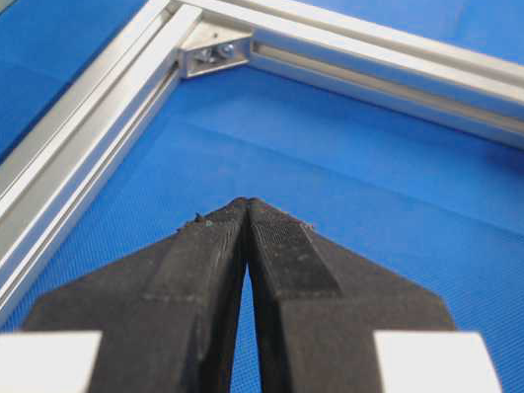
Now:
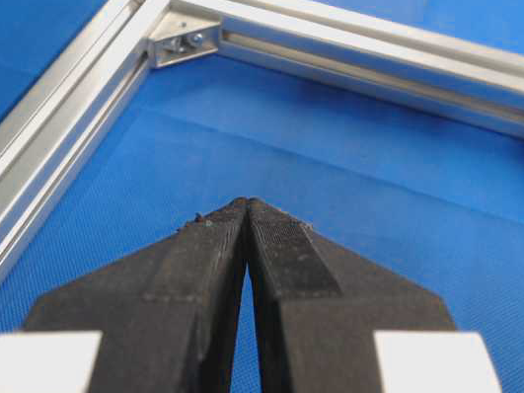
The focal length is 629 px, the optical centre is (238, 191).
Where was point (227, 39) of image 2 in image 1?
[258, 50]
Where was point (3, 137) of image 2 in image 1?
[35, 143]
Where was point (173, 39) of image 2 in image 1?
[204, 50]
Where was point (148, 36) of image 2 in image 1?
[180, 45]
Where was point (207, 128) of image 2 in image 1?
[236, 140]
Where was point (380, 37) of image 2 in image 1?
[412, 52]
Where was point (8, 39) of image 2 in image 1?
[41, 44]
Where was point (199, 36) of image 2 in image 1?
[230, 47]
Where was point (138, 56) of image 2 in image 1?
[169, 65]
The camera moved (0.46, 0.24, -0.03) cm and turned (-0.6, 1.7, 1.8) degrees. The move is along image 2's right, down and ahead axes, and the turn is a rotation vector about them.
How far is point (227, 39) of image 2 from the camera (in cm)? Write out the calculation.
Same point in image 1: (258, 50)
Lens distortion: small
Corrected for the turn = (258, 50) rotated by (0.6, -1.7, -1.8) degrees = (235, 43)
Parallax in x = 235 - 227 = 8 px, too small to triangulate
Estimated depth: about 37.5 cm
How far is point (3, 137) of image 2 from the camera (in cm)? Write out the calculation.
Same point in image 1: (35, 143)
Lens distortion: small
Corrected for the turn = (35, 143) rotated by (0.6, -1.7, -1.8) degrees = (12, 143)
Parallax in x = 12 - 3 = 9 px, too small to triangulate
Estimated depth: about 28.3 cm
